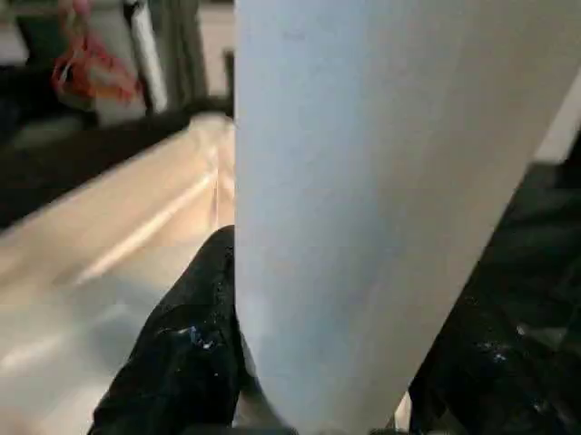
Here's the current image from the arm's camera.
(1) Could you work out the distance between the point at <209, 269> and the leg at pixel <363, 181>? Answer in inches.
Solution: Estimated: 1.8 in.
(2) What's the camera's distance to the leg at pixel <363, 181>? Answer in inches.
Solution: The camera is 1.8 in from the leg at pixel <363, 181>.
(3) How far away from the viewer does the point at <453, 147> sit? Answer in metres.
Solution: Roughly 0.043 m.
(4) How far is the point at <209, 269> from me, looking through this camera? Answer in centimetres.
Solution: That's 7.8 cm.
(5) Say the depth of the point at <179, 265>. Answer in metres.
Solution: About 0.262 m from the camera.
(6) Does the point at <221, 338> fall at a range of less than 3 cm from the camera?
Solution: no
